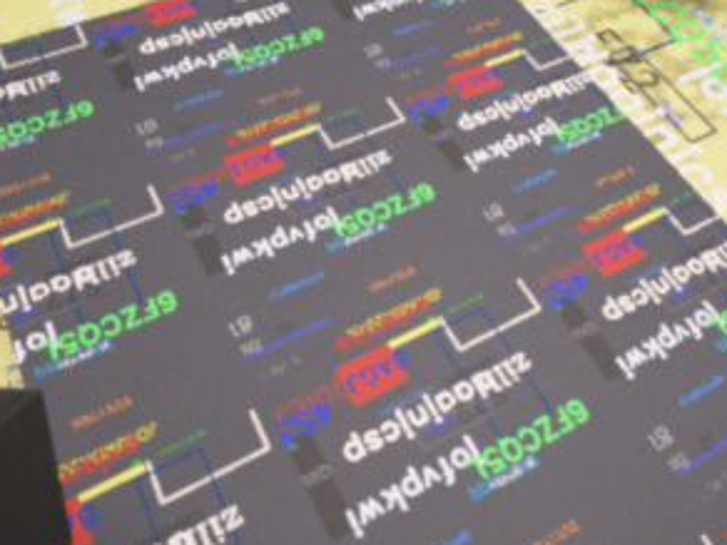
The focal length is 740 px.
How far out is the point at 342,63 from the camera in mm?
211

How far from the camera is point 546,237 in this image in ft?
0.581

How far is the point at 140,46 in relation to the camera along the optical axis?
217 mm

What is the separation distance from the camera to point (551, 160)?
0.190 m

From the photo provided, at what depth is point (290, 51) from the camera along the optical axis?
0.214m

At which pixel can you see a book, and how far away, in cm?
[429, 441], 15.3 cm

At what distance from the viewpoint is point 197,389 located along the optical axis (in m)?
0.161

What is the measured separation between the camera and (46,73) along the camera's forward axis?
212 millimetres

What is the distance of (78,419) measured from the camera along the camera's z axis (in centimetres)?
16.0

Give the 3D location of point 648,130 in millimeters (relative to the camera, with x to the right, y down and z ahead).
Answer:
(85, -42, 206)
